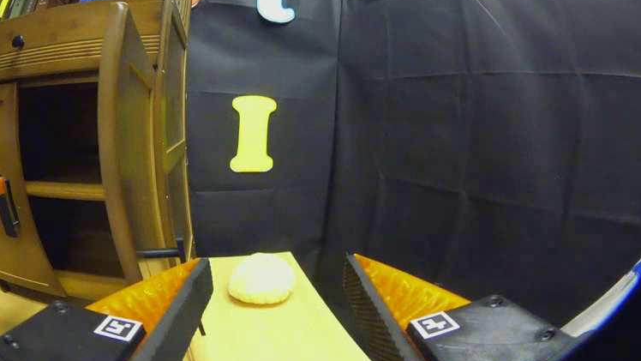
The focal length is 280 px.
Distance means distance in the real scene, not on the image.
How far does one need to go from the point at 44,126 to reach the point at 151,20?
2.036 feet

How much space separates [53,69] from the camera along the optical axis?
0.805 ft

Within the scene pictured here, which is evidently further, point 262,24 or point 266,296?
point 262,24

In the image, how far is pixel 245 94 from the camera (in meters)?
0.958

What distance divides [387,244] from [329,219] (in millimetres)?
358

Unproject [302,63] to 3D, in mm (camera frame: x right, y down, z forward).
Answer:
(-65, -540, 1034)

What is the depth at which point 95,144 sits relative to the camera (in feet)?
2.015

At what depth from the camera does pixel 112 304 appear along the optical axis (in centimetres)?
7.9

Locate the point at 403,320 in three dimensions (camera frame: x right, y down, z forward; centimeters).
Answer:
(3.3, 6.1, 8.9)

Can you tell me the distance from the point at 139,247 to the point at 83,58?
1.216 feet

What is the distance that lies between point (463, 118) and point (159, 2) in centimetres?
80.6

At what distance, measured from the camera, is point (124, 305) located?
8.2 cm

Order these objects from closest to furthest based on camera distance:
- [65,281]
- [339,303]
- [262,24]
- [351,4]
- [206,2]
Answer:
[65,281] < [206,2] < [262,24] < [351,4] < [339,303]

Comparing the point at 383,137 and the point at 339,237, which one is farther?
the point at 339,237

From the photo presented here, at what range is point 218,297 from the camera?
0.661m

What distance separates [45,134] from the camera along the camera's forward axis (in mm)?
512

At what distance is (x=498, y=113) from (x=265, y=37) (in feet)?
2.910

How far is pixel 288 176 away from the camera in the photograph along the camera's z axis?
115.0 centimetres

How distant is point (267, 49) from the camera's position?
3.100 feet

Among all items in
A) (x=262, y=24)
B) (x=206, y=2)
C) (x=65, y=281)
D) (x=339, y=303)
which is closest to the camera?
(x=65, y=281)

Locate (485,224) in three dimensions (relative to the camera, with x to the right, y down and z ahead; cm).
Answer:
(47.3, 15.9, 68.0)

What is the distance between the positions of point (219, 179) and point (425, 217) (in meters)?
0.761
